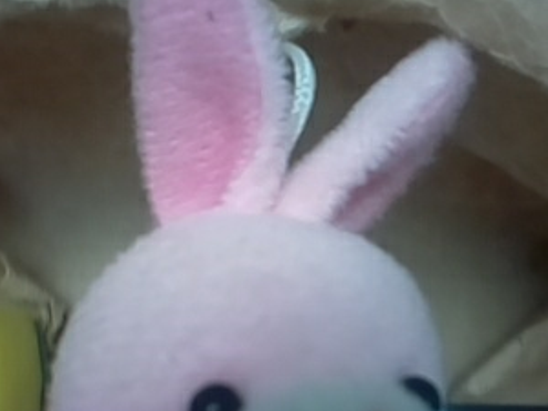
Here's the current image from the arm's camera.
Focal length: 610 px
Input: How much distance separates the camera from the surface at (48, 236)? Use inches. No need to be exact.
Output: Its depth is about 6 in.
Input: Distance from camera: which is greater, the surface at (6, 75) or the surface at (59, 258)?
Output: The surface at (59, 258), it's more distant.
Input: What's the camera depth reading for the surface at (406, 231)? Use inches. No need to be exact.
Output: Around 7 in.
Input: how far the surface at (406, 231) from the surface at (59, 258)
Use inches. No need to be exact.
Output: approx 4 in
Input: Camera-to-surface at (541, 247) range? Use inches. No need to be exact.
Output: 7 in from the camera.
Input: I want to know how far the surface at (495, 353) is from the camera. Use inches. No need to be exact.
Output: Depth: 6 in.
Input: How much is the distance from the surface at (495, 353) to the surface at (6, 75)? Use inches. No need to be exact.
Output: Estimated: 6 in.
